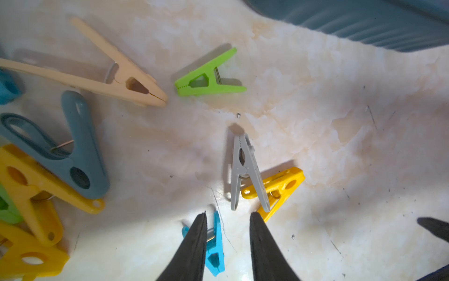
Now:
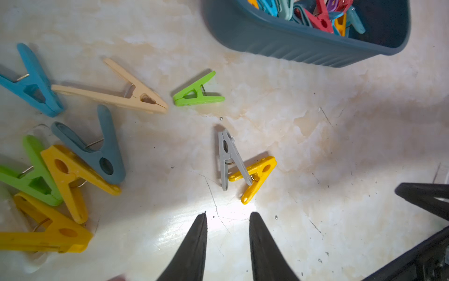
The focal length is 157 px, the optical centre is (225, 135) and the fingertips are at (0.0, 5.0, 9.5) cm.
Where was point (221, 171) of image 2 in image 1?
[232, 184]
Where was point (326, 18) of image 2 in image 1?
out of view
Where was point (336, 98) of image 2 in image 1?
[390, 95]
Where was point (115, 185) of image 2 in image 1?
[96, 199]
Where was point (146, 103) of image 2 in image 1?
[135, 92]
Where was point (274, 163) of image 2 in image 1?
[301, 179]
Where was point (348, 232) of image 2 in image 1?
[371, 253]
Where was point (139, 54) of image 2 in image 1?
[128, 14]
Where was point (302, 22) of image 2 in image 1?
out of view
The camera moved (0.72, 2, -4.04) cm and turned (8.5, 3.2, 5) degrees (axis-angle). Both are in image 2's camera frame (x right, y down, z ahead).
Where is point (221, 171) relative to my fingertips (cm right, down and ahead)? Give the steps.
In image 1: (232, 184)
Lens distortion: small
Corrected for the turn = (232, 184) rotated by (-8.5, -3.2, -5) degrees = (229, 210)
Shift in y = 210 - 171 = 39 px
Pixels from centre = 210 - 135 = 75 px
Depth = (focal length × move down - pixels from centre × move ahead) / shift = (157 × 2 - 75 × (-4.04)) / 39 = (314 - (-303)) / 39 = 617 / 39 = 15.8 cm
Right of the camera ≈ -0.4 cm
Down from the camera ≈ 3.3 cm
From the fingertips = (right, down, depth) - fingertips = (-0.4, 3.3, 15.8) - (0.0, 5.0, 9.5) = (-0.4, -1.7, 6.3) cm
Would closing now pinch that exact spot? no
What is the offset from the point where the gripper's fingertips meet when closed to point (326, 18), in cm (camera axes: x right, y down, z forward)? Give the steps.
In image 1: out of view, so can't triangulate
Depth by eye ≈ 18.7 cm
Right of the camera ≈ 12.1 cm
Down from the camera ≈ -13.1 cm
From the fingertips = (right, down, depth) - fingertips = (12.1, -13.1, 18.7) - (0.0, 5.0, 9.5) = (12.1, -18.1, 9.2) cm
Would closing now pinch that exact spot? no
